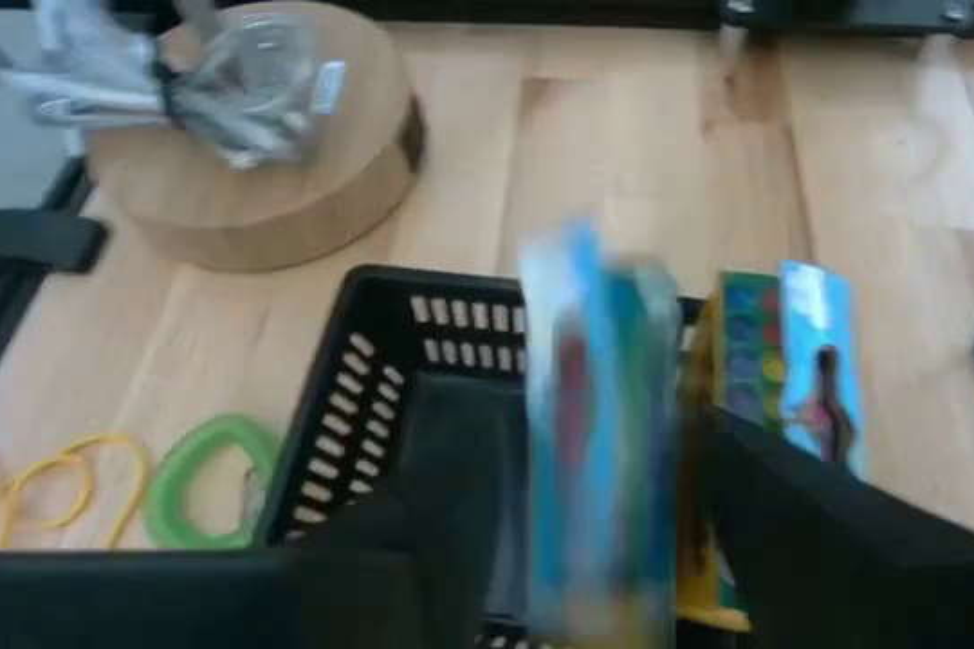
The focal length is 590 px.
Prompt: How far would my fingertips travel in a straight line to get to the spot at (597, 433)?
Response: 0.6 cm.

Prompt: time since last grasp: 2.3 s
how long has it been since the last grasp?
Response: it's been 2.3 seconds since the last grasp.

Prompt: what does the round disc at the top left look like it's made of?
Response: wood, by the look of it

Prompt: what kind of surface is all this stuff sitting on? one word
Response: table

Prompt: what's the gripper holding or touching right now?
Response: a blurry, mostly blue box or packet

